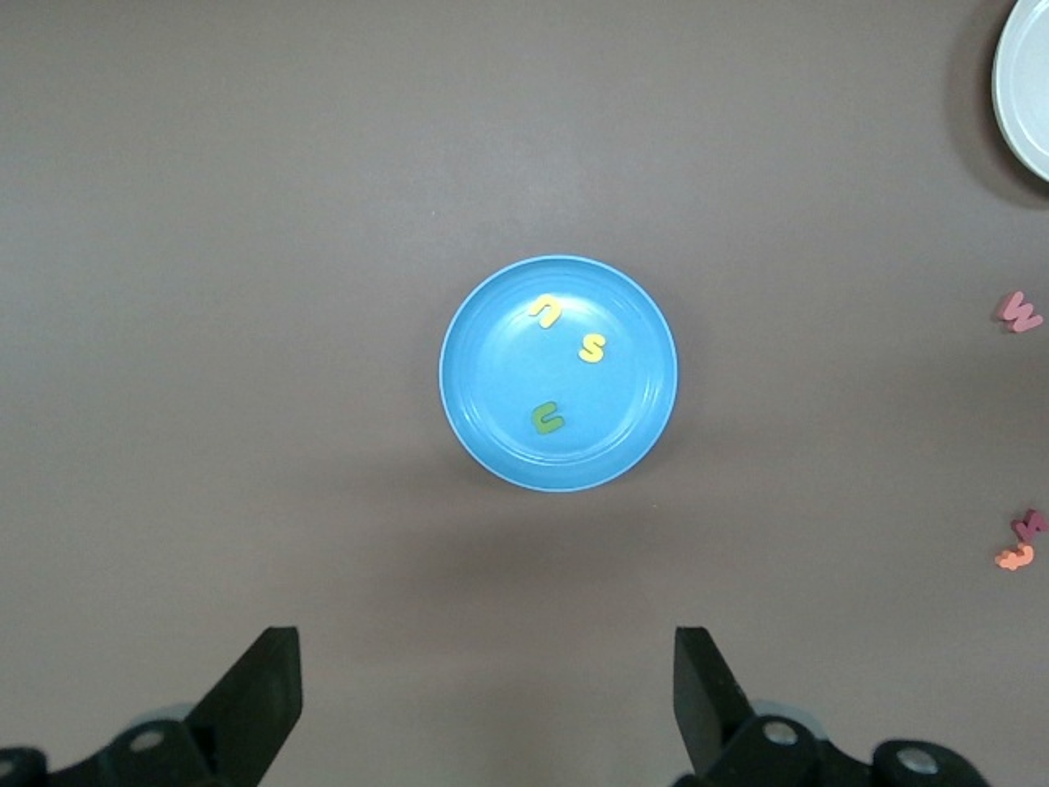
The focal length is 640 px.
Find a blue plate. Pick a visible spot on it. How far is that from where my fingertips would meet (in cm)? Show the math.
Where the fingertips would meet: pixel (489, 641), depth ≈ 16.4 cm
Blue plate: pixel (559, 359), depth ≈ 54.4 cm
Ahead = object depth − fingertip depth = 54.4 − 16.4 = 38.0 cm
Right of the fingertips ≈ 3.6 cm
Down from the fingertips ≈ -9.7 cm
Total distance = √(ahead² + right² + down²) = √(38.0² + 3.6² + (-9.7)²) = 39.4 cm
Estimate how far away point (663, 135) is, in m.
0.523
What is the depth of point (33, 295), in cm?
54.1
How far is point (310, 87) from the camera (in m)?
0.517
